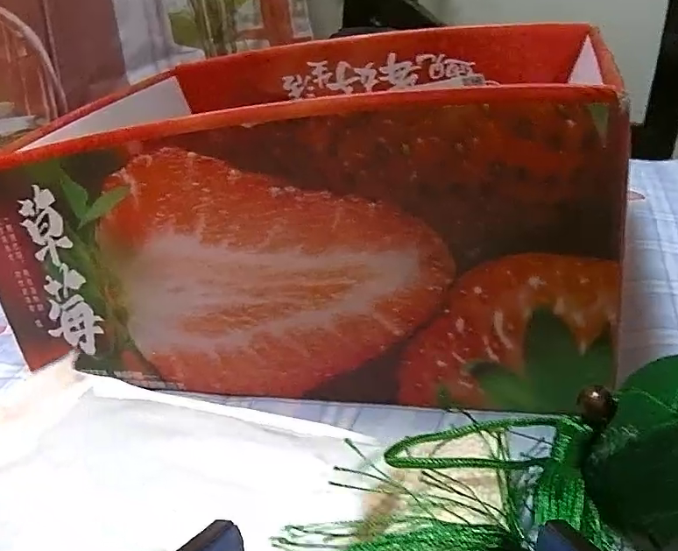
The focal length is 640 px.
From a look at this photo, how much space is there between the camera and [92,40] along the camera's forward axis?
2.649ft

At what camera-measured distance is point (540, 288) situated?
222 mm

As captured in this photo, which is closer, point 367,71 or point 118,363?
point 118,363

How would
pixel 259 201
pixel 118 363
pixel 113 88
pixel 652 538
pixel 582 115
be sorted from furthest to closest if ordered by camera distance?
pixel 113 88, pixel 118 363, pixel 259 201, pixel 582 115, pixel 652 538

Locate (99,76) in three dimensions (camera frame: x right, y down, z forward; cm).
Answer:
(-32.7, -28.0, 82.7)

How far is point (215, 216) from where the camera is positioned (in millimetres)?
252

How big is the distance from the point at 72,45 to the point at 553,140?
771mm

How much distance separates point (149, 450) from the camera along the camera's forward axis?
0.637 ft

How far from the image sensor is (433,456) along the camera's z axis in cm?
18.3

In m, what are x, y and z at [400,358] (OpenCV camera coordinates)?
(0.024, 0.033, 0.256)

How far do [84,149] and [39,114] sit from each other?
59.9 centimetres

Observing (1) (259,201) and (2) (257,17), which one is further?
(2) (257,17)

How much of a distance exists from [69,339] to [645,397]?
0.271 meters

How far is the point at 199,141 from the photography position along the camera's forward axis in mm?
238

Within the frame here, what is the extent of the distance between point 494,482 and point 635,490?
41 millimetres

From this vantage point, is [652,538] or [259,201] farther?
[259,201]

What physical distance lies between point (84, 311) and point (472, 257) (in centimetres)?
18.9

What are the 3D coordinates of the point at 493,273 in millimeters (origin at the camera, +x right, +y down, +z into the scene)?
(54, -1, 225)

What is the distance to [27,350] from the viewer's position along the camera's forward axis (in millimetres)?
335

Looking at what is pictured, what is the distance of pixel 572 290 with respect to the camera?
219 millimetres

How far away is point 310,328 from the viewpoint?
0.263m

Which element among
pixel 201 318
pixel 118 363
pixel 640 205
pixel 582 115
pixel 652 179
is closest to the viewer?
pixel 582 115

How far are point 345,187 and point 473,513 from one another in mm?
119
